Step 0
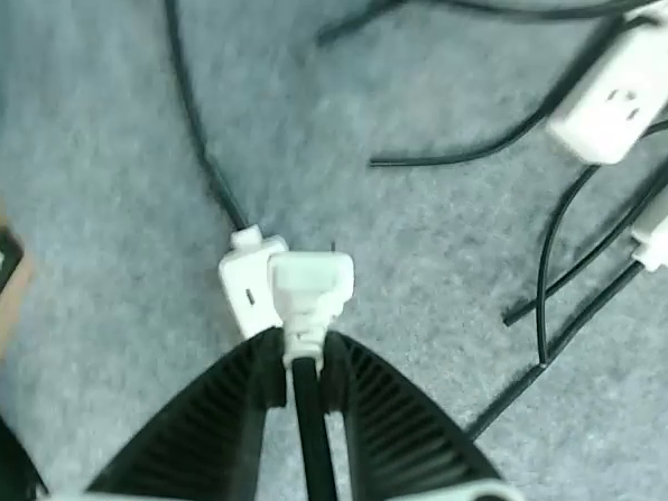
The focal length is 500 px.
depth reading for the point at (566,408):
24.6 centimeters
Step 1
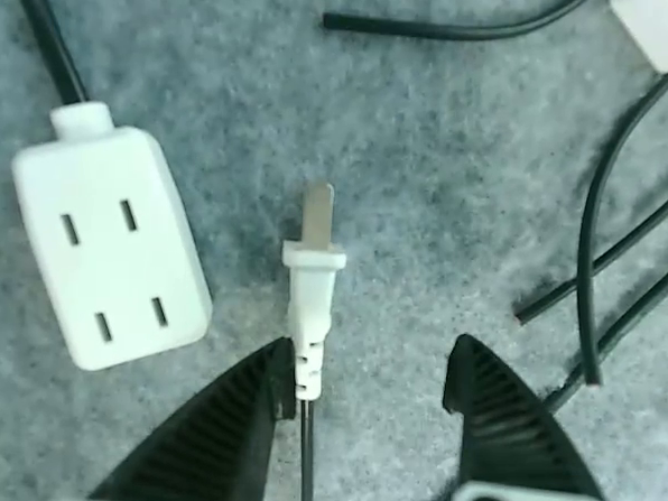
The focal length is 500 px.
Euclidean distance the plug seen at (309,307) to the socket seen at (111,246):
4.5 centimeters
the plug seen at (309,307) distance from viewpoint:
11.8 centimeters
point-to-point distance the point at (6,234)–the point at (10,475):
6.3 centimeters
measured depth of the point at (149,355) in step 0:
22.6 centimeters
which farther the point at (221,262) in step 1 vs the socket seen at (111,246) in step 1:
the point at (221,262) in step 1
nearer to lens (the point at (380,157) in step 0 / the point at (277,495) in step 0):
the point at (380,157) in step 0
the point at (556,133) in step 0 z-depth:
21.2 centimeters
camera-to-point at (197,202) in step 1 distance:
12.6 centimeters
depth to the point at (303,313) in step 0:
12.8 centimeters
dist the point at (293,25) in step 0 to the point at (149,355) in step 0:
15.2 centimeters
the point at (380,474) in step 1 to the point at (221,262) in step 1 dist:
7.9 centimeters
